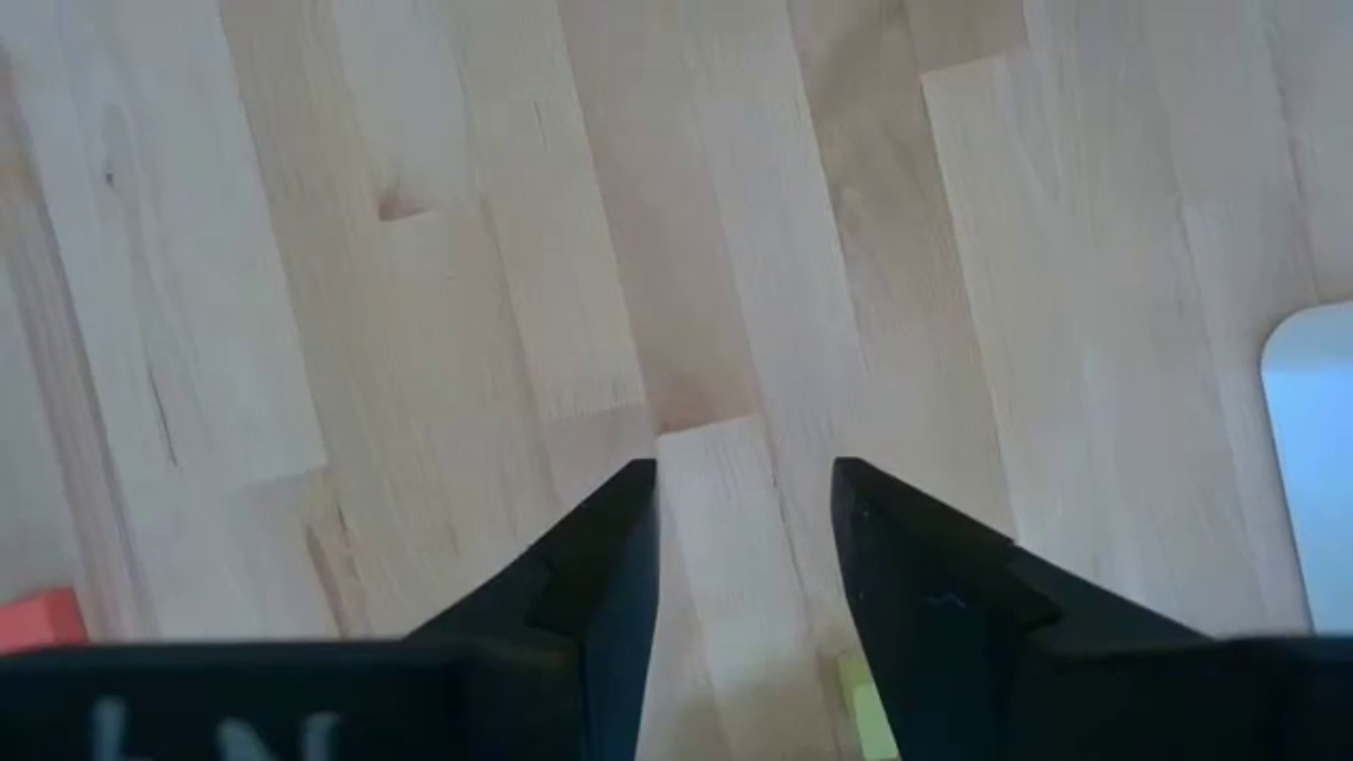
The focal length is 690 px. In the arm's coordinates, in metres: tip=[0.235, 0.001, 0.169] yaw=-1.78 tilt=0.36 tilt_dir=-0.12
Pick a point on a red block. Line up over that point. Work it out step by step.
Red block: pixel (39, 620)
Spot straight below the gripper: (714, 426)
Gap right in the image ≈ -0.289 m
Gap up in the image ≈ -0.083 m
Image right, in the arm's axes = (cos(yaw), sin(yaw)) = (cos(-1.78), sin(-1.78)) = (-0.208, -0.978)
Image up, in the arm's axes = (-sin(yaw), cos(yaw)) = (0.978, -0.208)
Move = gap right × image right + gap up × image up = -0.289 × (-0.208, -0.978) + (-0.083) × (0.978, -0.208) = (-0.021, 0.300) m
Target = tip + move = (0.235, 0.001) + (-0.021, 0.300) = (0.214, 0.301) m
Distance to move = √((-0.021)² + 0.300²) = 0.301 m
Lined up already (within 0.02 m)? 0.301 ≥ 0.02, so no
